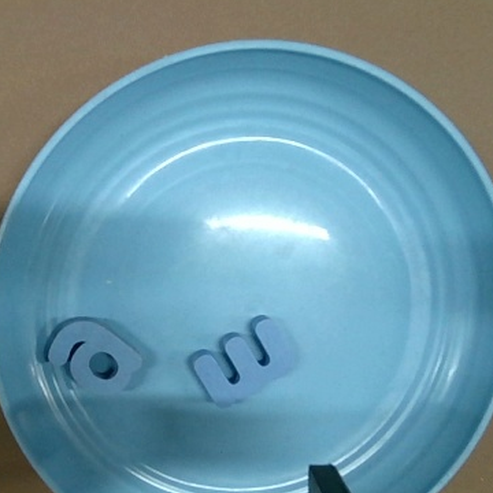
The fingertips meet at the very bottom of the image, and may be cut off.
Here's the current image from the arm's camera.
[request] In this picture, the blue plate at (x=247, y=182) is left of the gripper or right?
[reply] Right.
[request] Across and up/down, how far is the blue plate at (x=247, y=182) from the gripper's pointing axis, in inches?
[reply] 1.4 in right, then 3.6 in up.
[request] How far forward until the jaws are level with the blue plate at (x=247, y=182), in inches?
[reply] 2.1 in.
